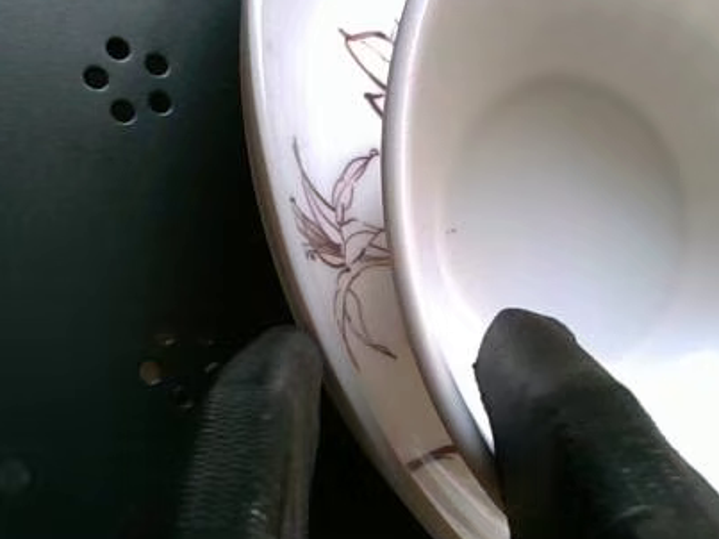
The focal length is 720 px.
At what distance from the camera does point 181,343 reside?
0.405 ft

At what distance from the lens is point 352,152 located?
138 millimetres

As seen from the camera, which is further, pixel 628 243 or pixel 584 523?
pixel 628 243

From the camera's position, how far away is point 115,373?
0.386 ft

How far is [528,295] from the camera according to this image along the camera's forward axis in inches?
5.68

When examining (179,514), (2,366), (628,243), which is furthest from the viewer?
(628,243)

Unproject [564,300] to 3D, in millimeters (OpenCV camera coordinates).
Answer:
(41, 6, 147)

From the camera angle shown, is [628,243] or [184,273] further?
[628,243]

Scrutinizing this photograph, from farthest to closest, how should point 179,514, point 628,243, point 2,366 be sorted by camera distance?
1. point 628,243
2. point 2,366
3. point 179,514

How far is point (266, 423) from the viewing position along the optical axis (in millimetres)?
72

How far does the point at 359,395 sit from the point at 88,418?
44 millimetres

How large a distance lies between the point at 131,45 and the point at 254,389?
7.1 cm

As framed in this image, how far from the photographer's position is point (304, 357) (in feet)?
0.339

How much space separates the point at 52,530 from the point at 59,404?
0.020 metres

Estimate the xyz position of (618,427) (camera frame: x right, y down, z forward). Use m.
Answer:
(0.024, 0.015, 0.068)

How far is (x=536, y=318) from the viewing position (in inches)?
3.86

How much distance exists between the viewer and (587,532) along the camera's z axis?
0.061m

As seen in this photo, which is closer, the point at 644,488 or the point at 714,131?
the point at 644,488

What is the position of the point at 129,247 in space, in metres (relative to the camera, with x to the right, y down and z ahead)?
(-0.039, -0.004, 0.121)

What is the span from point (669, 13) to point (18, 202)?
0.128 meters

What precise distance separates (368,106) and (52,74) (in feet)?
0.186

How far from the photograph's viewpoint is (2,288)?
110mm

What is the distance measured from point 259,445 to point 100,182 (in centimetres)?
7.0
